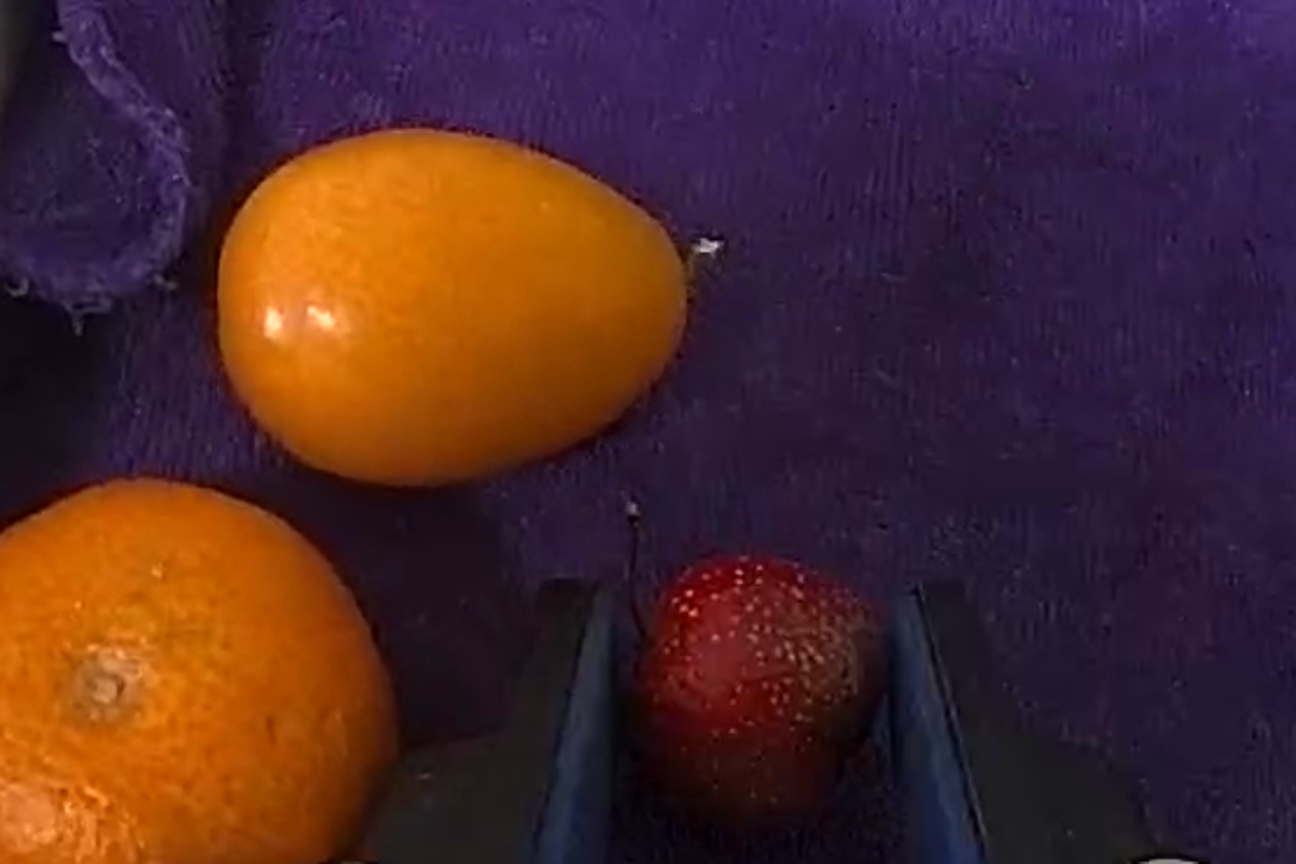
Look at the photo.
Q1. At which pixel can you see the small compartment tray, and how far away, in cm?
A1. Not found

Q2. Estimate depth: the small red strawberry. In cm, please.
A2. 11.2

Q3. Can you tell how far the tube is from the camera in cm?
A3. Not in view

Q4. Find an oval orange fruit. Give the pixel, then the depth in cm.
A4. (437, 300), 11.5 centimeters

